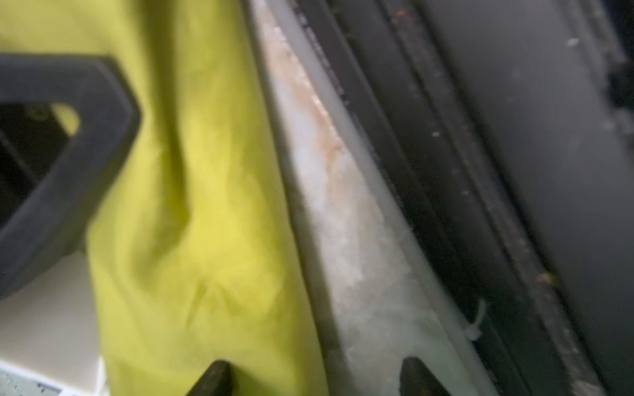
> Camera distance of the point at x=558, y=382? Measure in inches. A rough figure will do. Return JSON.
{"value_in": 3}
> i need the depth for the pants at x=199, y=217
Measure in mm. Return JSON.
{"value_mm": 77}
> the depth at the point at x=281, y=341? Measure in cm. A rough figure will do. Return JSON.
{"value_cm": 8}
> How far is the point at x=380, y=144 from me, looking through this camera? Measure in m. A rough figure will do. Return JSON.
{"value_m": 0.09}
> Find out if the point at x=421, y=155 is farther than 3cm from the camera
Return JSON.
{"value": true}
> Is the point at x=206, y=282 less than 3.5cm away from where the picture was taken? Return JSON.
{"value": false}
